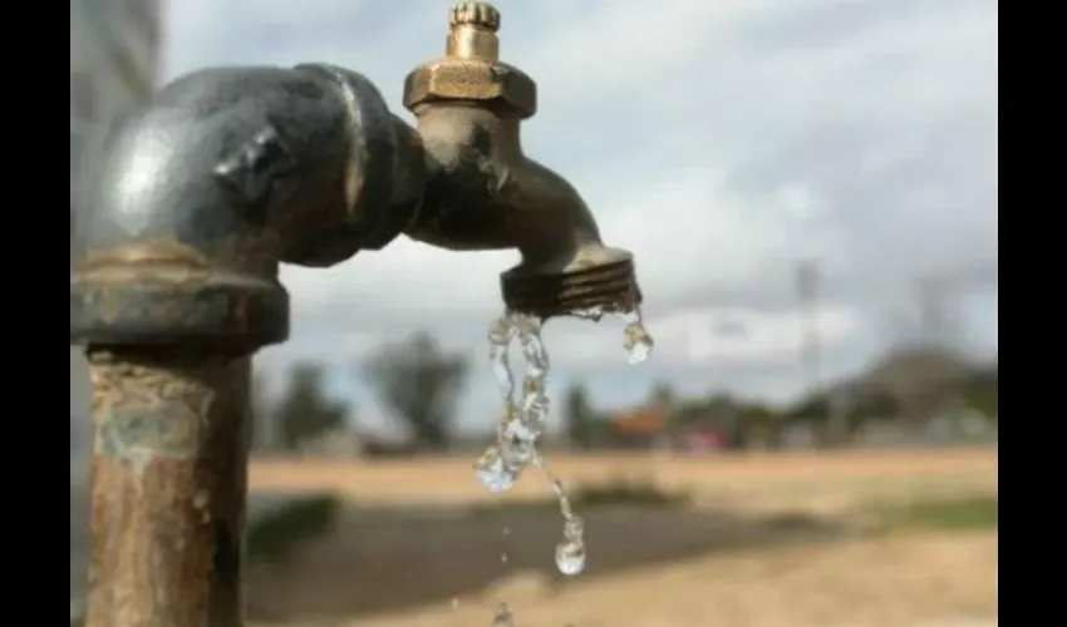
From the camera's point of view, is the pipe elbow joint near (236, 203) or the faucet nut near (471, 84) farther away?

faucet nut

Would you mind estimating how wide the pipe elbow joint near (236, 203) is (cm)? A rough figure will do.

5

